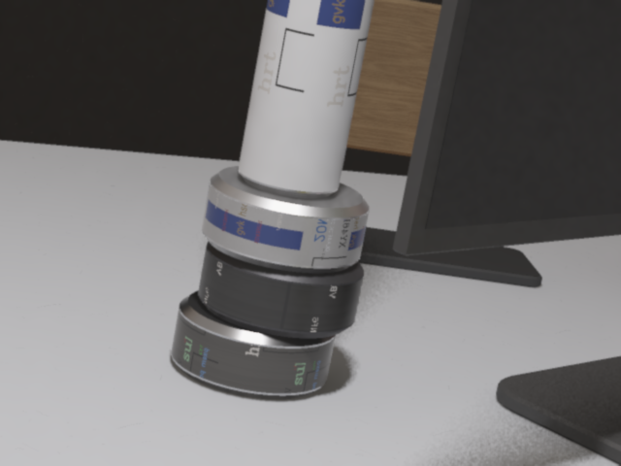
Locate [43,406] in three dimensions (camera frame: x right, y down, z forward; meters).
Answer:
(-0.129, 0.083, 0.841)

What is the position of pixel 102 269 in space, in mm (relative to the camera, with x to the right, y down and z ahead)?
(-128, 22, 1071)

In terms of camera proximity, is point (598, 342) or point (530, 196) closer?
point (530, 196)

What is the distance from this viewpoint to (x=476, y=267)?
1.20 m

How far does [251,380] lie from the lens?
35.32 inches

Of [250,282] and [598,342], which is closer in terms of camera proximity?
[250,282]

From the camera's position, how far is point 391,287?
1.15 metres

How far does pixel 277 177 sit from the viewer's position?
2.903 ft

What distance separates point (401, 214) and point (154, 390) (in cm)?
20.5

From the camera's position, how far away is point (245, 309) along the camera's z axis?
2.929ft

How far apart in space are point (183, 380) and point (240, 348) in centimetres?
3.9

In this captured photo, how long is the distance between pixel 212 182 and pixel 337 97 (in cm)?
8.2

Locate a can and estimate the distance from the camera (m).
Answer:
(284,225), 0.877 m

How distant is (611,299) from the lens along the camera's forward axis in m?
1.22

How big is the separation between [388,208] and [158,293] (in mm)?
354

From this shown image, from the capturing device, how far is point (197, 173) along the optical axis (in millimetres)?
1356

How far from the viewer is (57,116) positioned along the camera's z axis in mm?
4060

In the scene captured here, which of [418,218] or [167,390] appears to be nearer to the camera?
[418,218]
